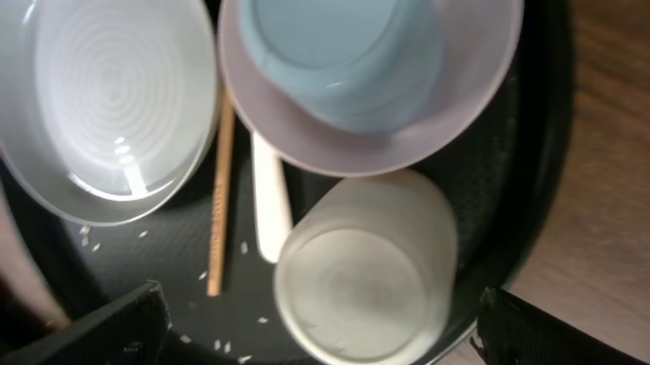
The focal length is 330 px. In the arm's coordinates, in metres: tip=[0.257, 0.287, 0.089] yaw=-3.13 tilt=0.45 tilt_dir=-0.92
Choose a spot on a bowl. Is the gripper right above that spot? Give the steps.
Bowl: at (335, 152)
Where the gripper would land: (331, 287)
Error right in the image ≈ -0.012 m
Error up in the image ≈ 0.044 m
Image right, in the arm's axes = (cos(yaw), sin(yaw)) = (cos(-3.13), sin(-3.13)) = (-1.000, -0.012)
Image up, in the arm's axes = (-sin(yaw), cos(yaw)) = (0.012, -1.000)
Move = error right * image right + error up * image up = -0.012 * (-1.000, -0.012) + 0.044 * (0.012, -1.000) = (0.013, -0.044) m
New position = tip + move = (0.257, 0.287) + (0.013, -0.044) = (0.270, 0.243) m
Distance to move = sqrt(0.013^2 + (-0.044)^2) = 0.046 m
Lined up (within 0.02 m)? 0.046 >= 0.02, so no
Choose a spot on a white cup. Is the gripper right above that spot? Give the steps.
White cup: at (367, 269)
Where the gripper would land: (331, 287)
Error right in the image ≈ 0.012 m
Error up in the image ≈ 0.007 m
Image right, in the arm's axes = (cos(yaw), sin(yaw)) = (cos(-3.13), sin(-3.13)) = (-1.000, -0.012)
Image up, in the arm's axes = (-sin(yaw), cos(yaw)) = (0.012, -1.000)
Move = error right * image right + error up * image up = 0.012 * (-1.000, -0.012) + 0.007 * (0.012, -1.000) = (-0.012, -0.007) m
New position = tip + move = (0.257, 0.287) + (-0.012, -0.007) = (0.245, 0.280) m
Distance to move = sqrt((-0.012)^2 + (-0.007)^2) = 0.014 m
Lined up (within 0.02 m)? 0.014 < 0.02, so yes
